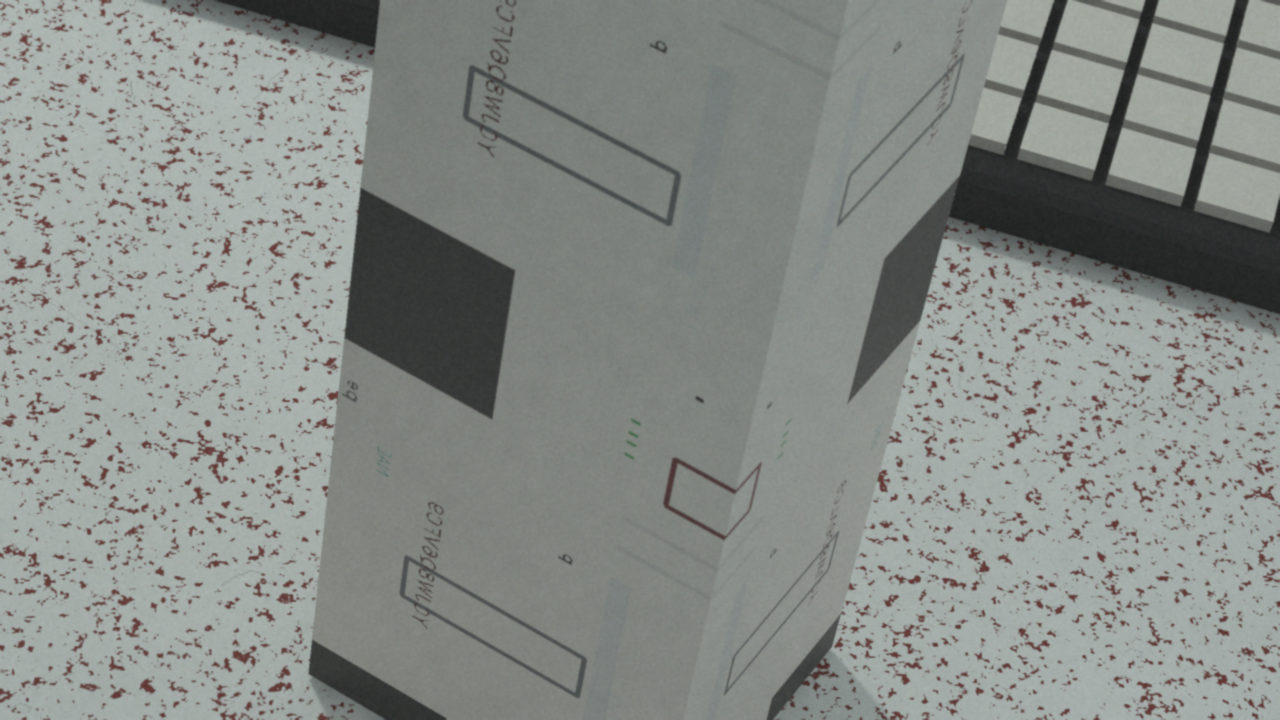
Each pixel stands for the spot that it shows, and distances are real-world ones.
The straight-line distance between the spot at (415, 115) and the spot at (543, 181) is 23 mm.
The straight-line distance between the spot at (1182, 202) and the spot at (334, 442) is 223 mm.
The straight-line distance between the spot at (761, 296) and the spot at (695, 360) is 20 mm.
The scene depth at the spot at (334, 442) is 562 mm.
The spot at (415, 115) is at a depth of 507 mm.
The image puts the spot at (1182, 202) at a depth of 708 mm.
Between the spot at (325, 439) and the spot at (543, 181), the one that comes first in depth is the spot at (543, 181).
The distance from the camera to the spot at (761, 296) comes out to 489 mm.
